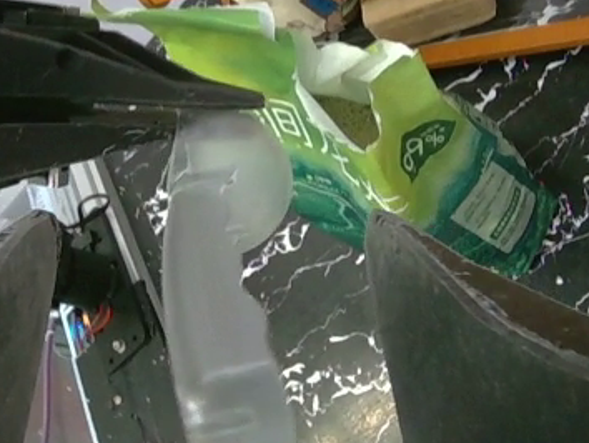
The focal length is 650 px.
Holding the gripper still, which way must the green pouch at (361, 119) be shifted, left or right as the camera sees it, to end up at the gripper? Left
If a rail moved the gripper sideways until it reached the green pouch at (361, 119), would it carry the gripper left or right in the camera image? Right
